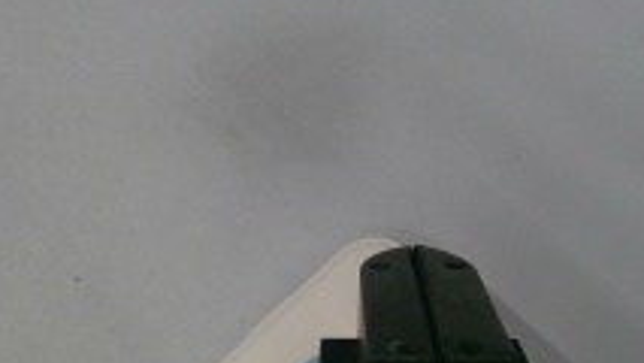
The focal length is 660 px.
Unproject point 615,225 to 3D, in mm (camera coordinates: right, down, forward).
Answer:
(79, 12, 175)

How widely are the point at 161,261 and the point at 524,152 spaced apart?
11.1 cm

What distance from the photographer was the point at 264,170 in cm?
20.3

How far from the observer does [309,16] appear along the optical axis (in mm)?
225

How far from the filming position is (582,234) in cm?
17.6

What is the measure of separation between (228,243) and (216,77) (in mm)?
59

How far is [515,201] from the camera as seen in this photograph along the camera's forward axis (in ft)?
0.602

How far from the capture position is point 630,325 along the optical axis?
16.3cm

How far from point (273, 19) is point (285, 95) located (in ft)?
0.100

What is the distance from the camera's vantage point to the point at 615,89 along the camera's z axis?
0.632 ft

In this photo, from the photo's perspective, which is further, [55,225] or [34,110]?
[34,110]

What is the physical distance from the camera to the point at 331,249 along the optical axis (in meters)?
0.187

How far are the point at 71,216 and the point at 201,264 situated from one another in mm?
48

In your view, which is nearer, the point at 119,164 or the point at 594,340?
the point at 594,340

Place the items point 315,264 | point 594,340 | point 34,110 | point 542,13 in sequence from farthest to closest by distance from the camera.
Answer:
point 34,110
point 542,13
point 315,264
point 594,340

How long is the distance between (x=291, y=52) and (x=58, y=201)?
0.291 ft

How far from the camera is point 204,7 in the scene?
236 millimetres

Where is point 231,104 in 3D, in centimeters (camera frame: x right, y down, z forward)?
(-2.9, -2.4, 21.6)

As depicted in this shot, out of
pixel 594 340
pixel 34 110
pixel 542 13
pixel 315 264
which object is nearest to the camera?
pixel 594 340

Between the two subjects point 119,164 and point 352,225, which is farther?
point 119,164

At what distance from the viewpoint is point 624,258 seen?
0.171 meters

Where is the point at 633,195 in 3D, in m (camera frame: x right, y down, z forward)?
(0.086, 0.004, 0.178)

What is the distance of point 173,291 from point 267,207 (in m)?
0.037
